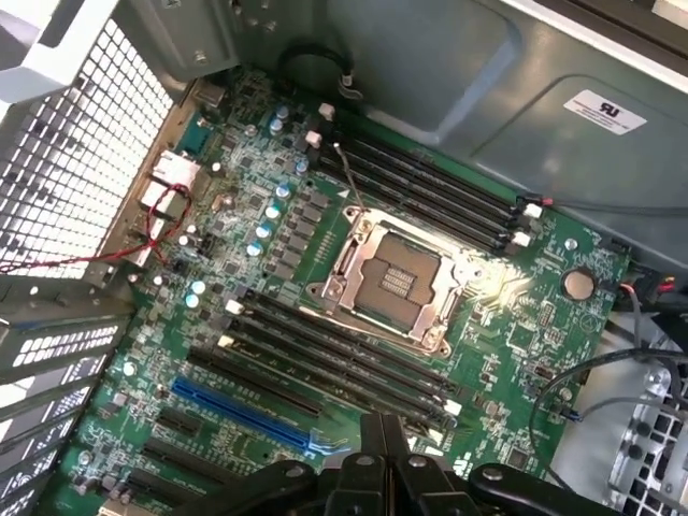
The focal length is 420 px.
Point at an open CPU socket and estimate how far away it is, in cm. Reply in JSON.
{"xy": [392, 282], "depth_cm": 27.6}
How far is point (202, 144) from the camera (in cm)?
27.2
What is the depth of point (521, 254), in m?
0.285
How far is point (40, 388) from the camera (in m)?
0.200
